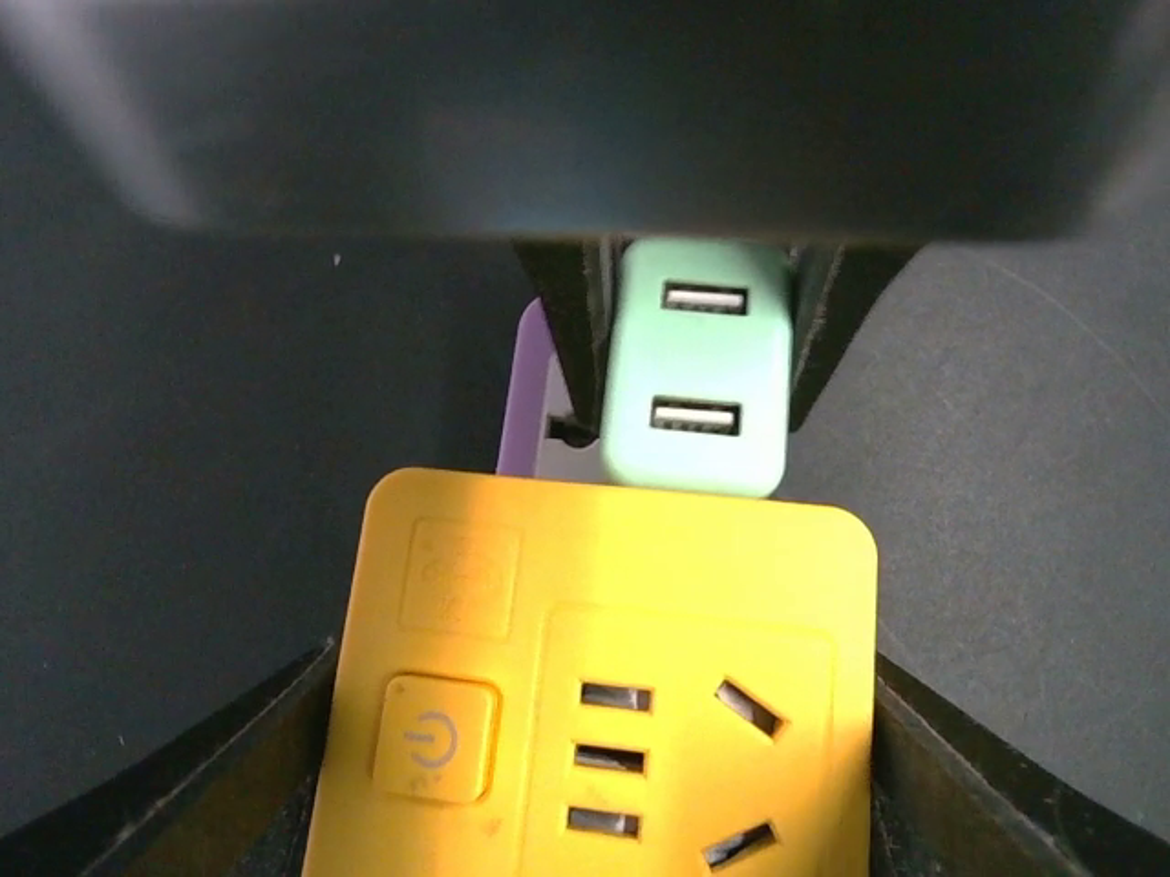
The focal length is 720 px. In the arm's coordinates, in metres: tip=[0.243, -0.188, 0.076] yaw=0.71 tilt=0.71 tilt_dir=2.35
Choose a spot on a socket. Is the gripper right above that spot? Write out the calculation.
Socket: pixel (604, 676)
Going straight down, the gripper lands at: (591, 691)
Error right in the picture: about 0.003 m
Error up in the picture: about 0.003 m
Picture right, in the arm's axes = (cos(yaw), sin(yaw)) = (cos(0.71), sin(0.71)) = (0.758, 0.652)
Picture up, in the arm's axes = (-sin(yaw), cos(yaw)) = (-0.652, 0.758)
Move = error right * picture right + error up * picture up = 0.003 * (0.758, 0.652) + 0.003 * (-0.652, 0.758) = (0.000, 0.004) m
Target = tip + move = (0.243, -0.188) + (0.000, 0.004) = (0.243, -0.184) m
Distance to move = sqrt(0.000^2 + 0.004^2) = 0.004 m
Lined up (within 0.02 m)? 0.004 < 0.02, so yes
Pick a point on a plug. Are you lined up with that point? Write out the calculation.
Plug: pixel (697, 375)
Going straight down, the gripper lands at: (591, 691)
Error right in the picture: about 0.014 m
Error up in the picture: about 0.043 m
Picture right, in the arm's axes = (cos(yaw), sin(yaw)) = (cos(0.71), sin(0.71)) = (0.758, 0.652)
Picture up, in the arm's axes = (-sin(yaw), cos(yaw)) = (-0.652, 0.758)
Move = error right * picture right + error up * picture up = 0.014 * (0.758, 0.652) + 0.043 * (-0.652, 0.758) = (-0.017, 0.042) m
Target = tip + move = (0.243, -0.188) + (-0.017, 0.042) = (0.226, -0.146) m
Distance to move = sqrt((-0.017)^2 + 0.042^2) = 0.045 m
Lined up (within 0.02 m)? 0.045 >= 0.02, so no
